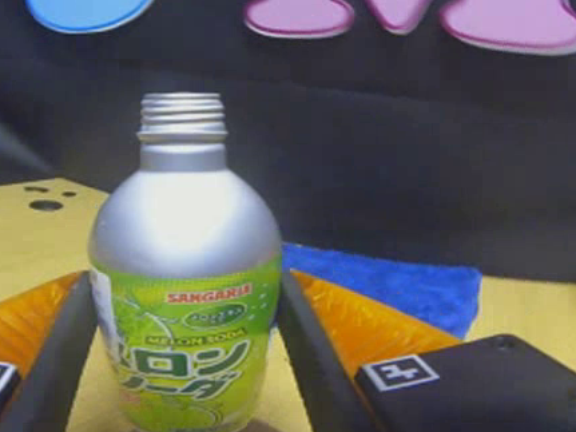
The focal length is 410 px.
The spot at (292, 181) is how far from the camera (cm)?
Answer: Maybe 48.2 cm.
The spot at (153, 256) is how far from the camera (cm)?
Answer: Maybe 11.0 cm.
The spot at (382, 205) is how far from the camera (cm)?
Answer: Maybe 46.1 cm.
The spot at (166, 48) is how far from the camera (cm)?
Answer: Maybe 44.3 cm.
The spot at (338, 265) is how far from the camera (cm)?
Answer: Maybe 45.2 cm.
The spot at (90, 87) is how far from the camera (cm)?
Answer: Maybe 50.2 cm.
